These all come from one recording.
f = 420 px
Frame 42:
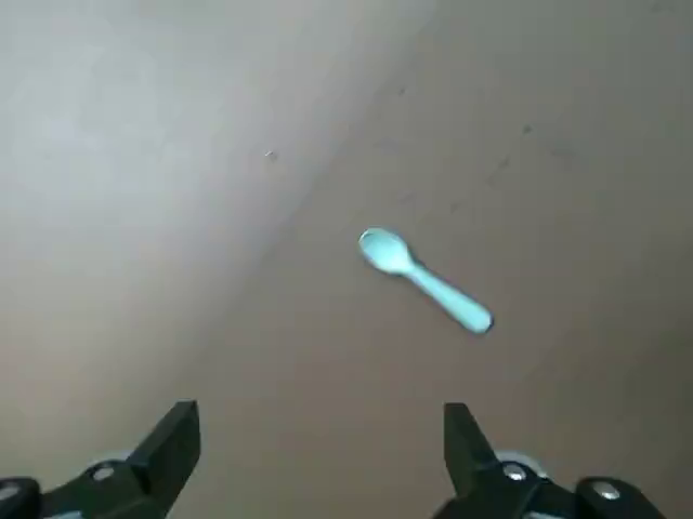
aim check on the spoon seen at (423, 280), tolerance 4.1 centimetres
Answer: no
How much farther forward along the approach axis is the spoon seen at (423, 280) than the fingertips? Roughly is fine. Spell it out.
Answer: twenty-seven centimetres
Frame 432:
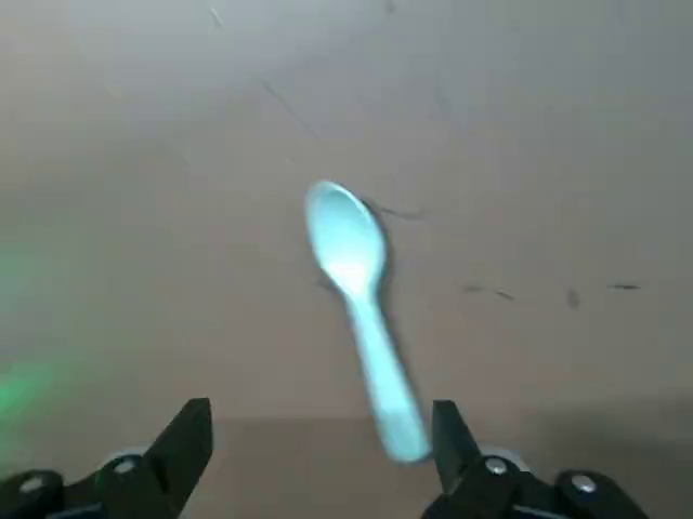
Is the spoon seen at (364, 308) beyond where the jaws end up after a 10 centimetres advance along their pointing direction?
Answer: no
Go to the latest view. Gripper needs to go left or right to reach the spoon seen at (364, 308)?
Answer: right
